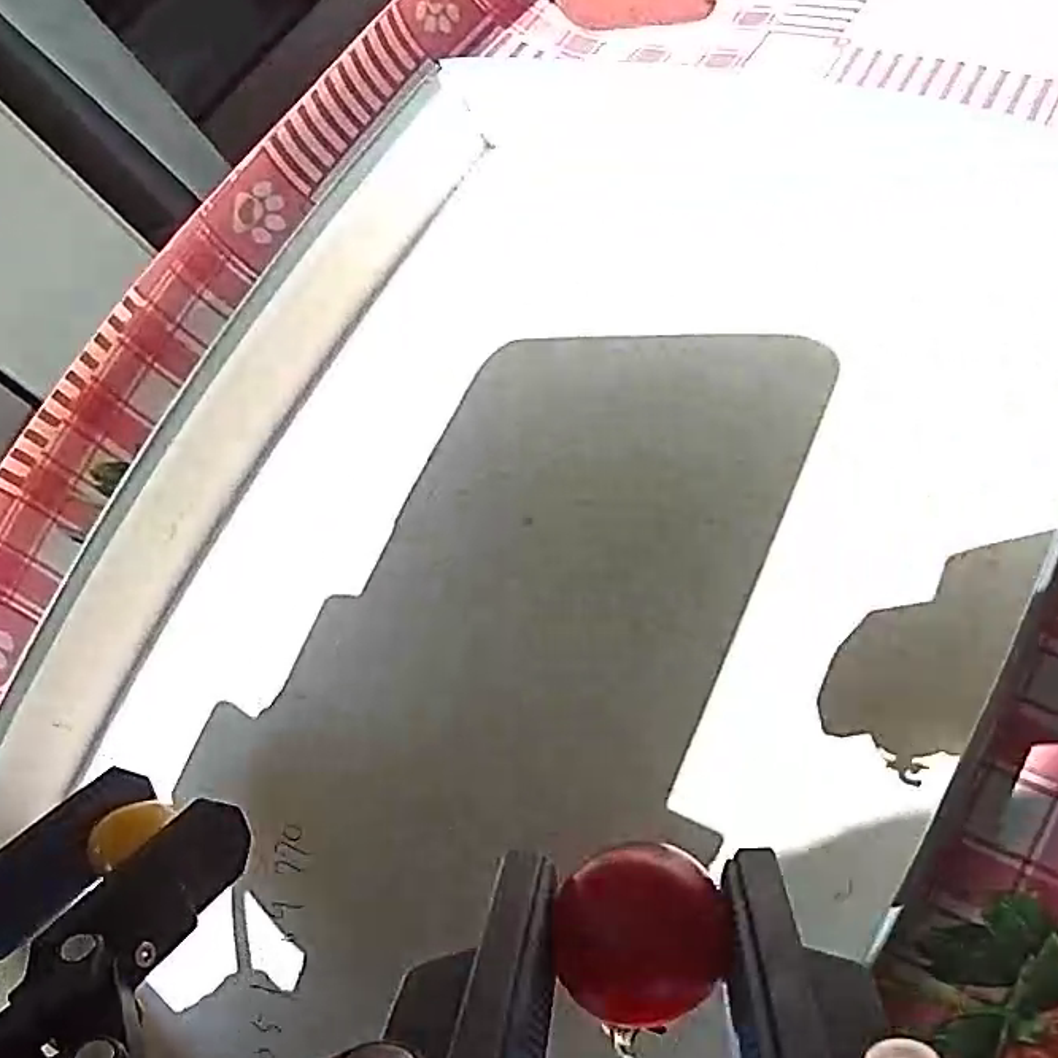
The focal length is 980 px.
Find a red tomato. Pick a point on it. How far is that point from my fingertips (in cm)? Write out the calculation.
Where the fingertips would meet: pixel (638, 905), depth ≈ 12.9 cm
Red tomato: pixel (642, 931), depth ≈ 11.2 cm
Forward = object depth − fingertip depth = 11.2 − 12.9 = -1.7 cm
Right of the fingertips ≈ 0.0 cm
Down from the fingertips ≈ -0.2 cm
Straight-line distance = √(forward² + right² + down²) = √((-1.7)² + 0.0² + (-0.2)²) = 1.7 cm
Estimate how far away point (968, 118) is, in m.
0.18
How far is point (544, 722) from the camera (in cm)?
19.7
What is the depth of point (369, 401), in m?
0.25
